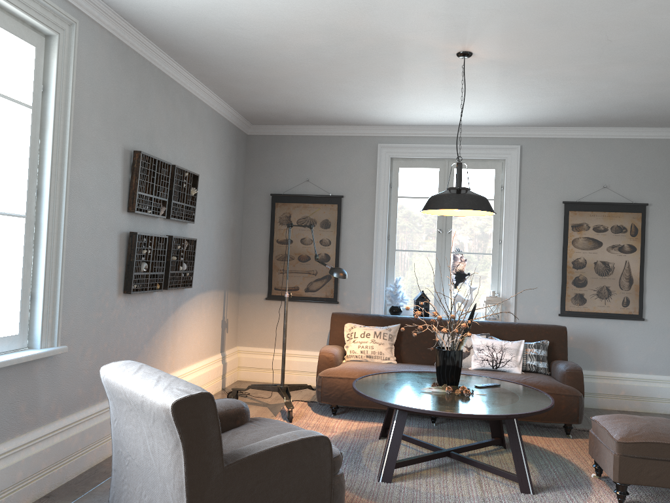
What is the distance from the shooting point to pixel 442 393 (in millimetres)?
3717

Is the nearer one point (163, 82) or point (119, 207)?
point (119, 207)

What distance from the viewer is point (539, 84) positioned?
4481 millimetres

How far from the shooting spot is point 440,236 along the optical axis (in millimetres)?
6002

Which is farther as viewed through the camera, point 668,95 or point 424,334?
point 424,334

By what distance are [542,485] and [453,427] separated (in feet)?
4.04

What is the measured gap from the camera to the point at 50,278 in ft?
10.1

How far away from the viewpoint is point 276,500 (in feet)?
7.71

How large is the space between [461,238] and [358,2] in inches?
128

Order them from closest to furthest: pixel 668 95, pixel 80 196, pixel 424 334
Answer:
pixel 80 196, pixel 668 95, pixel 424 334

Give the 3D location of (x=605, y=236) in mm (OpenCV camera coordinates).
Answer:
(2646, -114, 5674)

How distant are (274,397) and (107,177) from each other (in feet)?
9.11

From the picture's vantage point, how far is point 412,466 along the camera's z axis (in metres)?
3.72

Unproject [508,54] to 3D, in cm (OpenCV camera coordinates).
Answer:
(116, -129, 389)

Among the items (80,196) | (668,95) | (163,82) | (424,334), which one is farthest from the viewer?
(424,334)

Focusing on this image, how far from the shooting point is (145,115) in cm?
407

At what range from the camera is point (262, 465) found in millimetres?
2310

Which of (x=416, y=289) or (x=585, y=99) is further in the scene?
(x=416, y=289)

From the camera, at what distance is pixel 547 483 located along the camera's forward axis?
3540 mm

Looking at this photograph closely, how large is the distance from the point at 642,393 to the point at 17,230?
5.47 metres

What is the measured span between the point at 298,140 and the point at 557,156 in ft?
8.75

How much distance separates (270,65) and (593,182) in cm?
343

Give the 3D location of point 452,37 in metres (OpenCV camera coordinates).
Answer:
(0.74, -1.32, 3.64)
